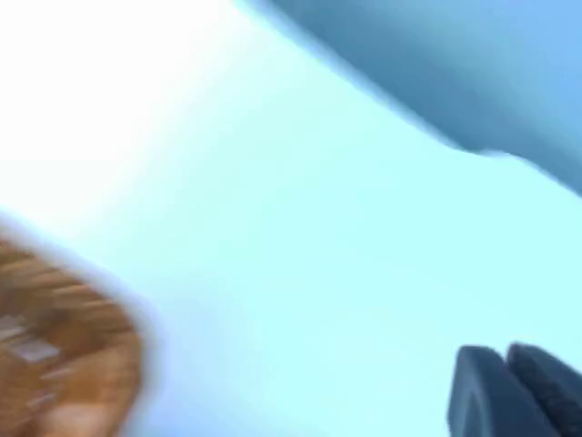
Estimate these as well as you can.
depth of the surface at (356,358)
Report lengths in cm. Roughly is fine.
Estimated at 42cm.
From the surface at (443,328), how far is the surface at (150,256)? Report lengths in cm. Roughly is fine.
Around 24cm.
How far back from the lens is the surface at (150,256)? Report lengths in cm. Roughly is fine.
Maybe 41cm.
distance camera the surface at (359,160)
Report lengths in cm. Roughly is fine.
Depth: 47cm.
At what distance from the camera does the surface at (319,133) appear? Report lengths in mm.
It's 465mm away.
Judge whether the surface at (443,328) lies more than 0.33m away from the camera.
Yes.
